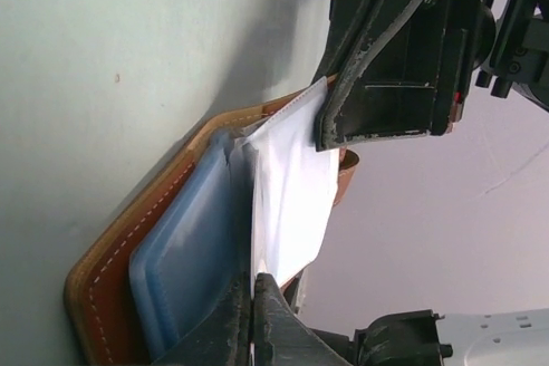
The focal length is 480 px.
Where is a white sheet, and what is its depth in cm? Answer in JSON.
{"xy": [296, 169], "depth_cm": 18.1}
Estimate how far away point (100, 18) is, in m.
0.083
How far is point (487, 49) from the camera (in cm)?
28.3
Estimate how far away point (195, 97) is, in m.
0.136
